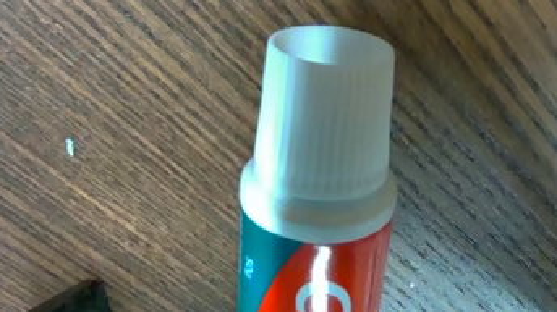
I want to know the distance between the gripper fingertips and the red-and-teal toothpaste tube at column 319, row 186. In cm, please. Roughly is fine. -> 4 centimeters
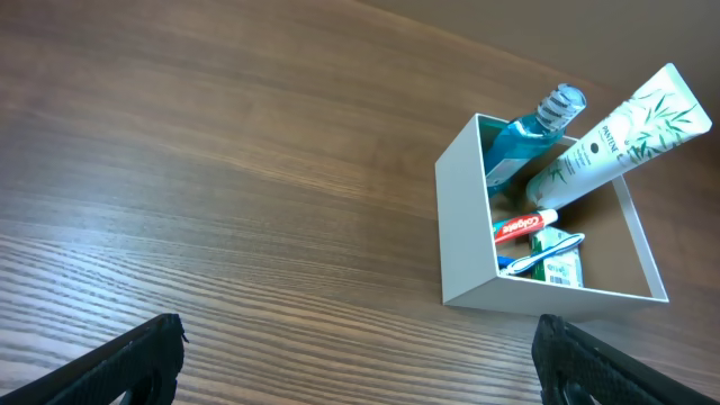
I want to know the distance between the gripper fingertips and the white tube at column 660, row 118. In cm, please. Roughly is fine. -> 37 centimeters
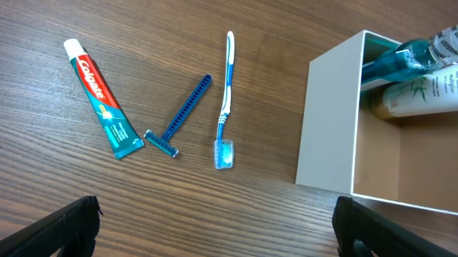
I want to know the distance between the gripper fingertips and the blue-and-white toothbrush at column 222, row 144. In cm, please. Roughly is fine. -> 22 centimeters
